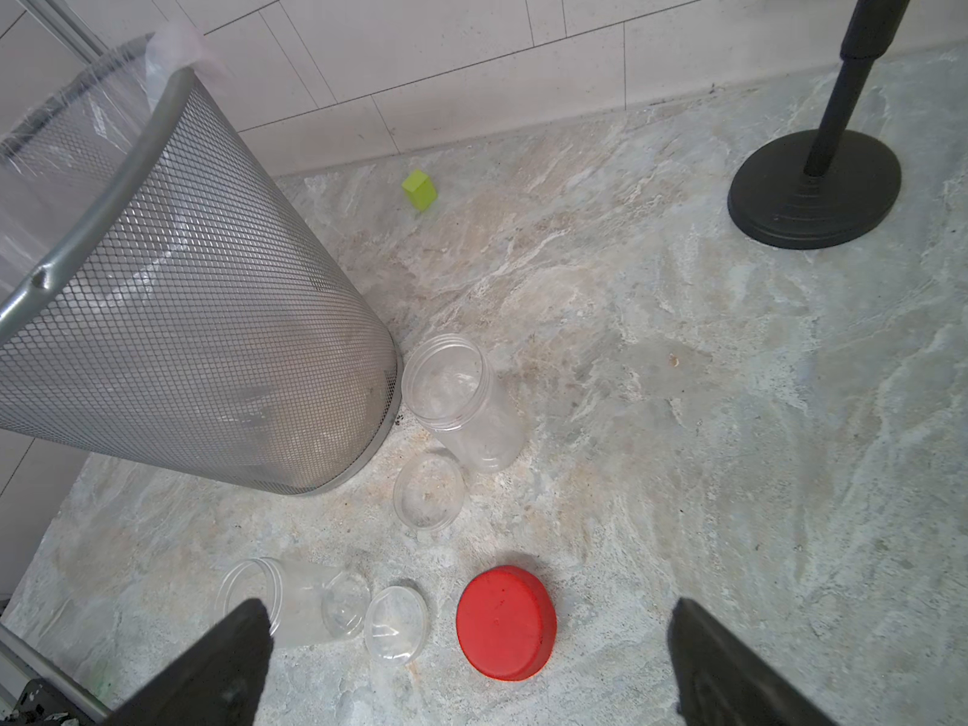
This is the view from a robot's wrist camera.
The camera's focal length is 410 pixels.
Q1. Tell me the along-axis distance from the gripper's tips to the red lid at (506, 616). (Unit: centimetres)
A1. Estimated 12.9 cm.

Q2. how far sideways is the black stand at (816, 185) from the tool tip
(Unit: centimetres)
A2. 29.2 cm right, roughly.

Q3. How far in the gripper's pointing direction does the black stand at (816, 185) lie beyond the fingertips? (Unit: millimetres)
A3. About 312 mm, forward only.

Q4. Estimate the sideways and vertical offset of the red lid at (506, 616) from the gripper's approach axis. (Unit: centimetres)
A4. You'd move 3.0 cm right and 17.9 cm down.

